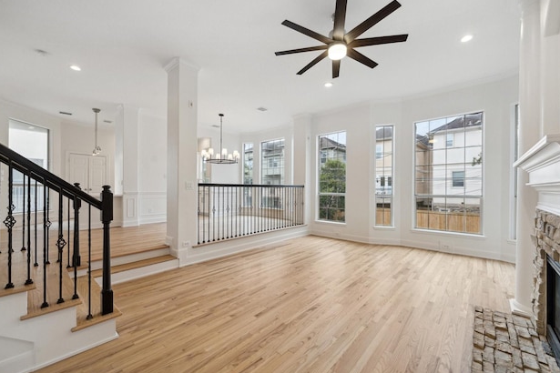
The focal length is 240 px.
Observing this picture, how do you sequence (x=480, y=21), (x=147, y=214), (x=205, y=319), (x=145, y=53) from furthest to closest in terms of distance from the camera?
(x=147, y=214)
(x=145, y=53)
(x=480, y=21)
(x=205, y=319)

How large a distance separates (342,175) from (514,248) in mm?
3444

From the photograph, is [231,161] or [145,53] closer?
[145,53]

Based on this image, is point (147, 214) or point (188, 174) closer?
point (188, 174)

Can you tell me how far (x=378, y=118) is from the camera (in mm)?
5503

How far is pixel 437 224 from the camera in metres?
5.04

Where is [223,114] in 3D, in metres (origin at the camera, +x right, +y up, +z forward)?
(-1.57, 2.02, 6.75)

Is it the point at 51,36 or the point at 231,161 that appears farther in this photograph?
the point at 231,161

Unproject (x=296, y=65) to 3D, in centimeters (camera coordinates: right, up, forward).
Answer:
(27, 198, 391)

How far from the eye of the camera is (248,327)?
2.25m

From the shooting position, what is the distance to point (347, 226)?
19.4ft

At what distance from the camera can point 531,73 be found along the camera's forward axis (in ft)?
7.65

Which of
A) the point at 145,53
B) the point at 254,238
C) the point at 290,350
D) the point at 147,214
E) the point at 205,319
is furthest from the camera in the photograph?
the point at 147,214

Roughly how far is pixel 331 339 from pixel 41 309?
7.49ft

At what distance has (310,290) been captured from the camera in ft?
9.95

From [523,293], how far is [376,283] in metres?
1.45

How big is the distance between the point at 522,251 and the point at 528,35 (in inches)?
85.1

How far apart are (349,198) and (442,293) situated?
311 centimetres

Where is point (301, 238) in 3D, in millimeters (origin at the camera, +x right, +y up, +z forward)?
(557, -1317, 6070)

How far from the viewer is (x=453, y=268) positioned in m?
3.87

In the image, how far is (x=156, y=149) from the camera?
22.2 ft

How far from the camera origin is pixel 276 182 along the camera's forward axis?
848 cm

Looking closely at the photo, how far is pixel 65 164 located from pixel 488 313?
31.2 ft
